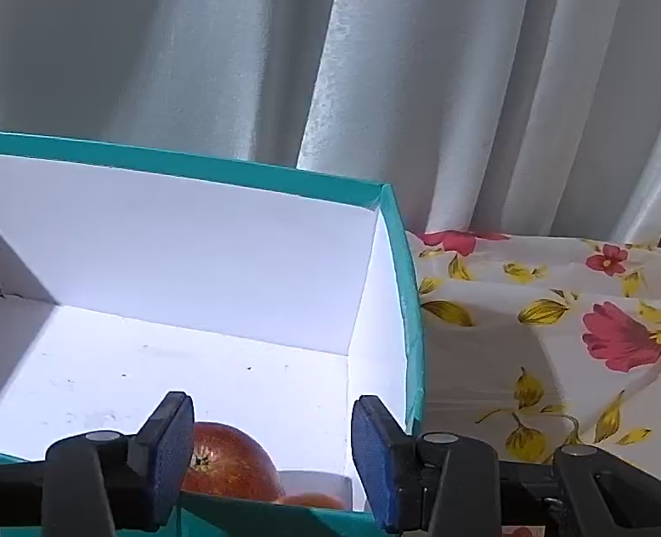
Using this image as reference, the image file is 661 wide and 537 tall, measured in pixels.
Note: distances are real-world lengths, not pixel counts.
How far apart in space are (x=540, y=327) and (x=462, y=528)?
0.369m

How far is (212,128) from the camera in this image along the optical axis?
1.463ft

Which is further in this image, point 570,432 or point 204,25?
point 204,25

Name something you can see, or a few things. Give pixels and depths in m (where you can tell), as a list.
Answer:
- orange (312, 500)
- red apple (234, 464): 0.213 m

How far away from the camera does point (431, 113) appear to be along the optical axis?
1.514 ft

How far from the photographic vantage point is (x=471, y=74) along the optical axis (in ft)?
1.462

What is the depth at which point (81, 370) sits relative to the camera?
0.318 m

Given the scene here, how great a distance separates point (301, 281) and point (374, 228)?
0.165 ft

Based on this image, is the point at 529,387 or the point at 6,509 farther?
the point at 529,387

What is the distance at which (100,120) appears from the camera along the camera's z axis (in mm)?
425

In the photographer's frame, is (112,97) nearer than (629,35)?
Yes

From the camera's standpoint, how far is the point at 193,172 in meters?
0.314

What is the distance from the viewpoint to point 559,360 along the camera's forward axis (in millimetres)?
389

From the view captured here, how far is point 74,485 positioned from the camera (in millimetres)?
76

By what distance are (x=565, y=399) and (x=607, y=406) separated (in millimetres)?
28

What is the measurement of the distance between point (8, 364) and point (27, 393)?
26mm

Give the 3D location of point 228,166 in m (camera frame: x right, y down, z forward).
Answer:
(-0.051, -0.051, 0.312)

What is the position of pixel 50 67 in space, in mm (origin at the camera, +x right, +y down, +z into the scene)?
(-190, -139, 391)
